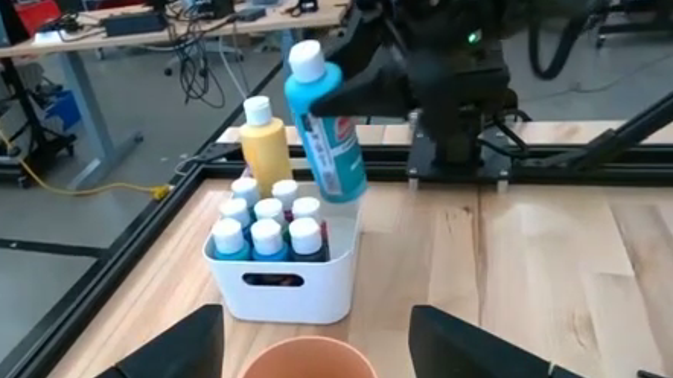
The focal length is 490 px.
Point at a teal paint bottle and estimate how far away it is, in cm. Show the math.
Pixel: (334, 151)
Opposite edges: (302, 41), (344, 202)
Apparent span = √((344 − 302)² + (202 − 41)²) = 166 px
True span ≈ 15.3 cm
Distance = focal length × true span ÷ apparent span = 490 × 15.3 ÷ 166 = 45.2 cm
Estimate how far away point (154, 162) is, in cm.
282.4
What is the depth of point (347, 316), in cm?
47.8
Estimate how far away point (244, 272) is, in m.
0.443
